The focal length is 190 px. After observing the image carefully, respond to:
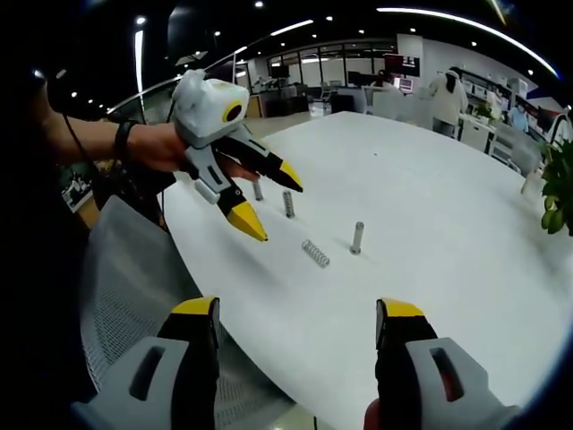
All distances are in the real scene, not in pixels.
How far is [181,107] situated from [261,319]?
265 millimetres

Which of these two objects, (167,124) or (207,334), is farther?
(167,124)

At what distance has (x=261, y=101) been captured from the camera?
14.340 ft

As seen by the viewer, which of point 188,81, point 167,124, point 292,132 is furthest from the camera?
point 292,132

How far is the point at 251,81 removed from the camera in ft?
15.627

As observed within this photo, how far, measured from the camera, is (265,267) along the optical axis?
28.5 centimetres

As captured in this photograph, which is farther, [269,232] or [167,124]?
[269,232]

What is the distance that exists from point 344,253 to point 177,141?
0.280m

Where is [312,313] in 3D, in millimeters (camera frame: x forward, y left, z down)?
(221, -24, 120)

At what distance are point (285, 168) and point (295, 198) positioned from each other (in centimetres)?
16.4

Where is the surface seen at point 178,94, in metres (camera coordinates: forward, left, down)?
(0.129, 0.112, -0.121)

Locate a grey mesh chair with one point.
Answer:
[126,296]

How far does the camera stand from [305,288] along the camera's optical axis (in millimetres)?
249

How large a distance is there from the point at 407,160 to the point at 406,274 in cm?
41.5

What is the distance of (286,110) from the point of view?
14.993 feet

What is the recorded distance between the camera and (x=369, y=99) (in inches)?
83.51

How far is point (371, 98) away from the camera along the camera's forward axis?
81.66 inches

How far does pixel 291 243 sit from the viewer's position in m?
0.315
